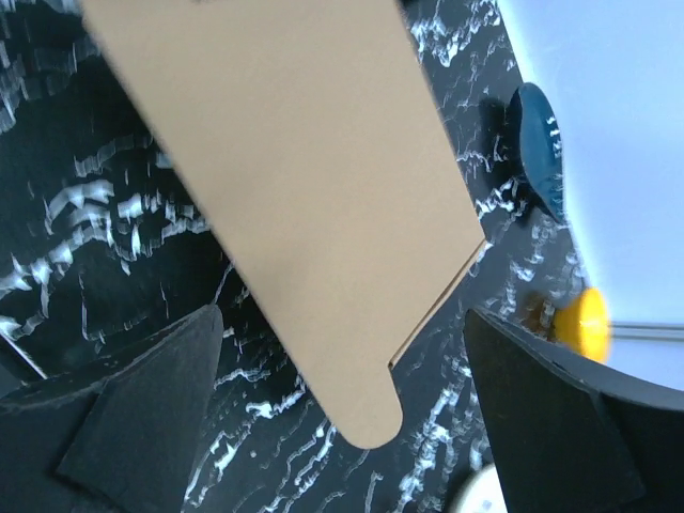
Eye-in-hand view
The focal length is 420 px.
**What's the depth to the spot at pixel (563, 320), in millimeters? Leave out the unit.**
655

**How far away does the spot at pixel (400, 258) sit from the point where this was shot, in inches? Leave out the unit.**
12.4

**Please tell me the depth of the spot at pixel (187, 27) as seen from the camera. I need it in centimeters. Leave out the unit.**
21.4

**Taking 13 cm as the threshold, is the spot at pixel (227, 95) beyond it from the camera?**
Yes

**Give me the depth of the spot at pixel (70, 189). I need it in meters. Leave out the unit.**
0.225

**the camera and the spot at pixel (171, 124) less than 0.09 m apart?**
No

